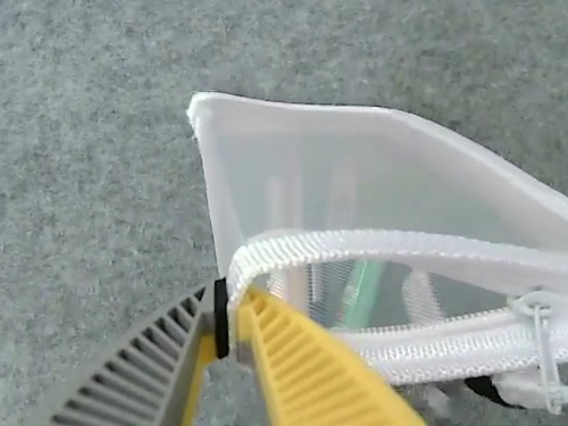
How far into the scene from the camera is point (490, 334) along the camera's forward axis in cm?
13.5

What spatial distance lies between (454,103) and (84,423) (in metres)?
0.318

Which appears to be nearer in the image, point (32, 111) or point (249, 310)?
point (249, 310)

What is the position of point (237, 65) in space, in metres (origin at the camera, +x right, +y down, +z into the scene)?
(-0.029, -0.094, 0.328)

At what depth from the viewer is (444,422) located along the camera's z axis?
0.309 meters

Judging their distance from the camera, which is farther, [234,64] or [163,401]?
[234,64]

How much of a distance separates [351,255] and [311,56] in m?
0.243

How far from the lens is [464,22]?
1.166 feet

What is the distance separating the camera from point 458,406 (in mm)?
312

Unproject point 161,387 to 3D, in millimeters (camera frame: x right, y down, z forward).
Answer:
(-21, 30, 87)

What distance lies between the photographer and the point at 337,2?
1.133ft

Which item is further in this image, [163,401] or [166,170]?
[166,170]

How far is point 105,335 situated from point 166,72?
0.537 feet

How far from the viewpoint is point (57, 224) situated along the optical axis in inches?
11.57

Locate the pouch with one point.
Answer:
[356, 189]

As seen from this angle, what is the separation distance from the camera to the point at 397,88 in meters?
0.340

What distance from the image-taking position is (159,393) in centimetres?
8.6

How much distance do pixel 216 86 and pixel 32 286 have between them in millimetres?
162
